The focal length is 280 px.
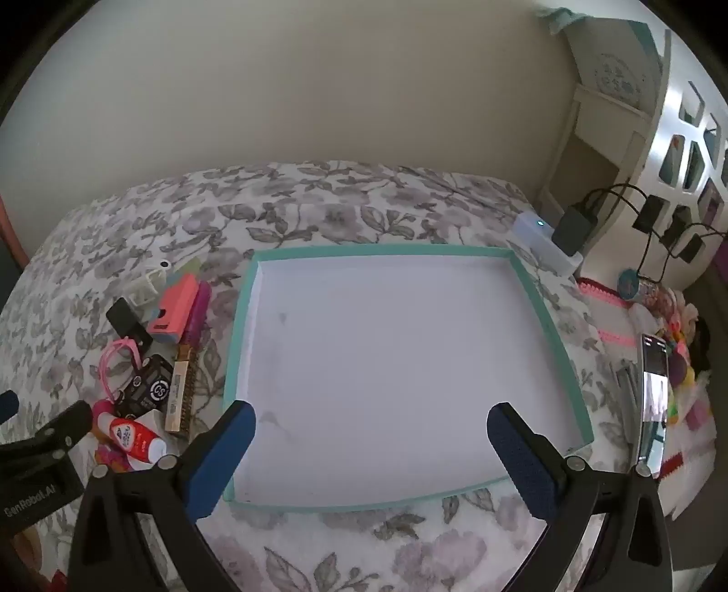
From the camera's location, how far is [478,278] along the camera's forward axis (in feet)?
0.96

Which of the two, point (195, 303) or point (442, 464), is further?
point (195, 303)

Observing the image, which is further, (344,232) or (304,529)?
(344,232)

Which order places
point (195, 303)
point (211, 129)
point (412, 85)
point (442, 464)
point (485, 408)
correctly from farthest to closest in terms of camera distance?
point (211, 129) > point (412, 85) > point (195, 303) > point (485, 408) > point (442, 464)

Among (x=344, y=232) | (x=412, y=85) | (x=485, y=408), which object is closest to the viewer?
(x=485, y=408)

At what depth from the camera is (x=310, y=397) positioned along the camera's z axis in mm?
208

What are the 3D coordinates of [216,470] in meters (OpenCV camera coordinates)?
(-0.047, 0.046, 0.068)

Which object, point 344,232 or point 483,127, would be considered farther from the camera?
point 483,127

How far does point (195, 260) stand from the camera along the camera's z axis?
9.79 inches

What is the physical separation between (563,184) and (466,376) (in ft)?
1.68

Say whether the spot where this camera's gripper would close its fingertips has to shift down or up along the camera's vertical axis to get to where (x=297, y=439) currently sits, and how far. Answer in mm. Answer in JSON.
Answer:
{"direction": "down", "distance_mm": 50}

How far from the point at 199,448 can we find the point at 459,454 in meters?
0.18

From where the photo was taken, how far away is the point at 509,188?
0.45 metres

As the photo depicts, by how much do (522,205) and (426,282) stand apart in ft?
1.01

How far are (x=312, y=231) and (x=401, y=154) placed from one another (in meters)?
0.28

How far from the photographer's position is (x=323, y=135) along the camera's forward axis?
0.44m

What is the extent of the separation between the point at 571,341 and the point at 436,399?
0.18 meters

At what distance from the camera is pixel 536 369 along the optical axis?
23.2cm

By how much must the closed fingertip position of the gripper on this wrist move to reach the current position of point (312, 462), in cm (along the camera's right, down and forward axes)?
(-4.1, 6.5, 5.0)

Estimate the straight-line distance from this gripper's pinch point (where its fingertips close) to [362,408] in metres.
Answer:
0.08

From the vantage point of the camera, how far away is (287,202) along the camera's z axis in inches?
14.29

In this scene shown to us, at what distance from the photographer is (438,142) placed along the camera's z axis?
445mm

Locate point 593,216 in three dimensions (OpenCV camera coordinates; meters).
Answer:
(0.290, -0.135, 0.257)

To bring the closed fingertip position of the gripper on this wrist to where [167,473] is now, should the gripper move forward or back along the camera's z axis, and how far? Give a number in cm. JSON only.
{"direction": "back", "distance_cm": 7.5}

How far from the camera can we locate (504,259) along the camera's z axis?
295 mm

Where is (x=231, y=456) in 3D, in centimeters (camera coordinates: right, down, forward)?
(-4.7, 4.6, 7.9)

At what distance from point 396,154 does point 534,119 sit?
11.98 inches
